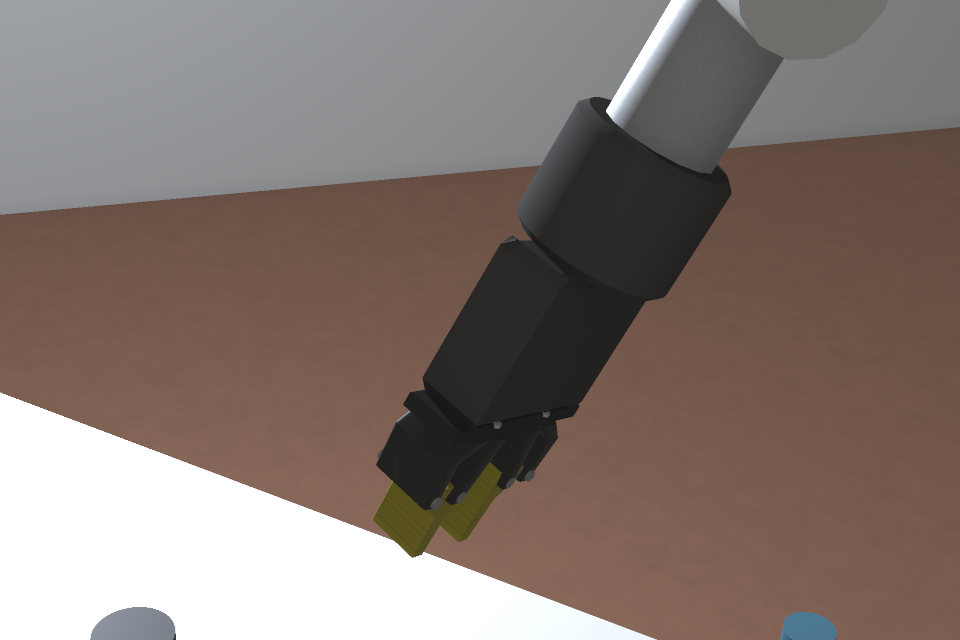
Estimate how far from the lens pixel x=837, y=619 is. -> I'd estimate 2.38 meters.
Does pixel x=693, y=443 fall at a range of less than 2.2 meters from the camera? -> no
Distance from camera: which is greater, pixel x=791, y=598 or pixel x=371, y=589? -> Pixel x=791, y=598 is further away.
What's the camera's distance to pixel x=185, y=120? -> It's roughly 3.66 meters from the lens.
What distance is pixel x=26, y=287 from the camera at? -> Estimated at 3.29 meters.
Need depth of pixel x=549, y=270 from the camera. -> Pixel x=549, y=270 sits about 0.46 meters away.
